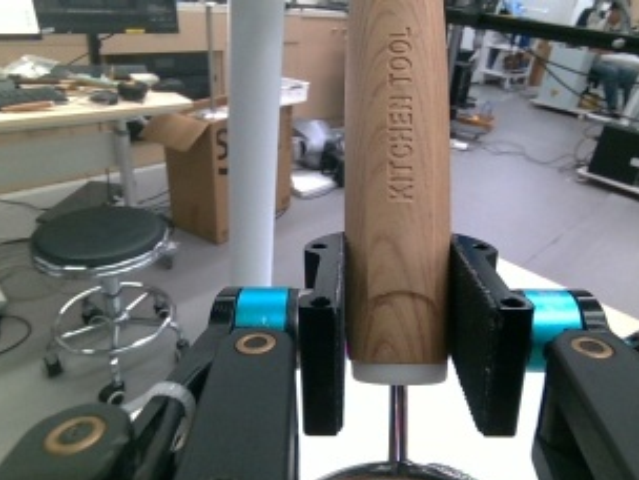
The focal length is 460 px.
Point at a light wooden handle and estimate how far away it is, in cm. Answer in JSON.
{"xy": [398, 74], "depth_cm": 10.0}
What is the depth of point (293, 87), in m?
2.128
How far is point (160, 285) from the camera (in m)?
1.754
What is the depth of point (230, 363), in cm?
6.7
